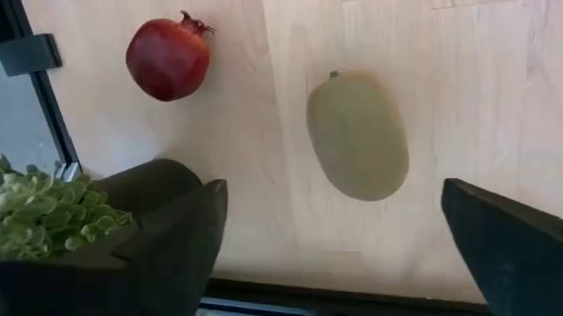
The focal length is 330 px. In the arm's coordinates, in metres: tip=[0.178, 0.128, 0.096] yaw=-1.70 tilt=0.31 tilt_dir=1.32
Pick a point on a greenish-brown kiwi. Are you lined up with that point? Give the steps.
Greenish-brown kiwi: at (359, 135)
Going straight down, the gripper lands at: (359, 139)
Gap right in the picture: about -0.001 m
Gap up in the picture: about 0.002 m
Picture right, in the arm's axes = (cos(yaw), sin(yaw)) = (cos(-1.70), sin(-1.70)) = (-0.129, -0.992)
Picture up, in the arm's axes = (-sin(yaw), cos(yaw)) = (0.992, -0.129)
Move = gap right * picture right + gap up * picture up = -0.001 * (-0.129, -0.992) + 0.002 * (0.992, -0.129) = (0.002, 0.001) m
Goal = tip + move = (0.178, 0.128) + (0.002, 0.001) = (0.180, 0.129) m
Distance to move = sqrt(0.002^2 + 0.001^2) = 0.002 m
Lined up (within 0.02 m)? 0.002 < 0.02, so yes
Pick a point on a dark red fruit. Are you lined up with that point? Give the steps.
Dark red fruit: at (168, 57)
Going straight down, the gripper lands at: (359, 139)
Gap right in the picture: about -0.107 m
Gap up in the picture: about 0.035 m
Picture right, in the arm's axes = (cos(yaw), sin(yaw)) = (cos(-1.70), sin(-1.70)) = (-0.129, -0.992)
Picture up, in the arm's axes = (-sin(yaw), cos(yaw)) = (0.992, -0.129)
Move = gap right * picture right + gap up * picture up = -0.107 * (-0.129, -0.992) + 0.035 * (0.992, -0.129) = (0.049, 0.102) m
Goal = tip + move = (0.178, 0.128) + (0.049, 0.102) = (0.227, 0.230) m
Distance to move = sqrt(0.049^2 + 0.102^2) = 0.113 m
Lined up (within 0.02 m)? 0.113 >= 0.02, so no
